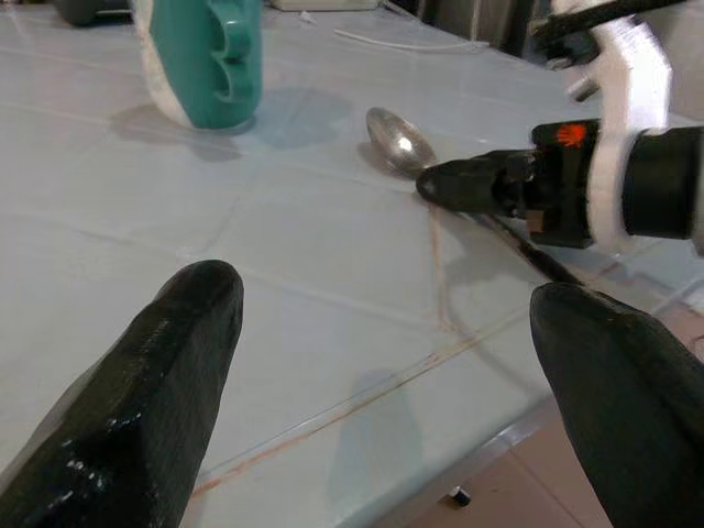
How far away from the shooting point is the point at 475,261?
8.84 inches

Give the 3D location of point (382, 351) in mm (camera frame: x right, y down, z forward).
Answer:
(11, 35, 176)

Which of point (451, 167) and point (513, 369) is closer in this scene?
point (513, 369)

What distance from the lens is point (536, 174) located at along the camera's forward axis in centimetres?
20.5

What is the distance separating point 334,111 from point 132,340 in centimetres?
33.0

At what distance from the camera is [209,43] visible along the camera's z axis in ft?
0.845

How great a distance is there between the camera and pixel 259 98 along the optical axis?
318mm

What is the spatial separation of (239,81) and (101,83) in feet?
0.582

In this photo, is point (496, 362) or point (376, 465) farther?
point (496, 362)

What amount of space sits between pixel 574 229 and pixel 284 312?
13.7 cm

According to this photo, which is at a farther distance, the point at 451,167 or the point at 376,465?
the point at 451,167

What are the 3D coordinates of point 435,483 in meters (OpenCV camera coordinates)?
(0.026, 0.071, 0.143)

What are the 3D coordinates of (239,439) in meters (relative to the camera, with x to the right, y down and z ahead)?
(-0.037, 0.056, 0.141)

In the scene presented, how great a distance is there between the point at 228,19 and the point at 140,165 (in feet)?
0.327

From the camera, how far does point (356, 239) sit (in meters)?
0.231

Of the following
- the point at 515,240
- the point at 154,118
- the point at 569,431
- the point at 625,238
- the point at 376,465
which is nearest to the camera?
the point at 569,431

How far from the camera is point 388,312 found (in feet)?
0.631

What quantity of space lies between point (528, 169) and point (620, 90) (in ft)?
0.148

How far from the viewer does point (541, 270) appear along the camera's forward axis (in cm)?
22.2

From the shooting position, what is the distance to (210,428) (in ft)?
0.278

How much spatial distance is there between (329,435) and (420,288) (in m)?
0.084

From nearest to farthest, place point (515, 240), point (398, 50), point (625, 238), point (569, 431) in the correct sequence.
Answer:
point (569, 431) → point (625, 238) → point (515, 240) → point (398, 50)

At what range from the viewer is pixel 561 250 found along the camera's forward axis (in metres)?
0.235
